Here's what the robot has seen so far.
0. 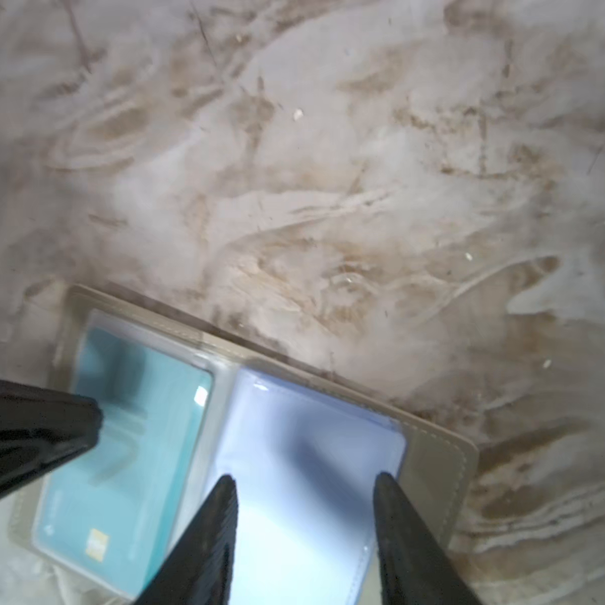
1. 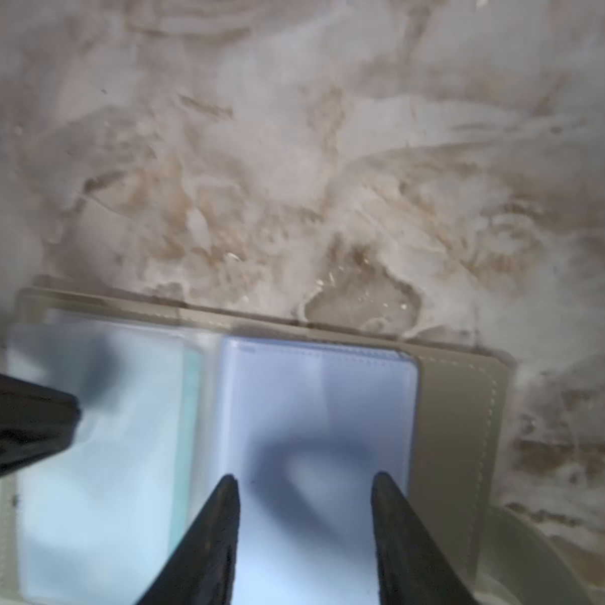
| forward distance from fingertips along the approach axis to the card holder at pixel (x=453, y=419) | 1.4 centimetres |
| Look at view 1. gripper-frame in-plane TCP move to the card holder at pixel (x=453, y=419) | right 4.6 centimetres, up 1.1 centimetres |
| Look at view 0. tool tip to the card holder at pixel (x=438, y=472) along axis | 1.6 centimetres |
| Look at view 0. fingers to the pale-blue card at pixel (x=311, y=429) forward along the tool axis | 2.6 centimetres |
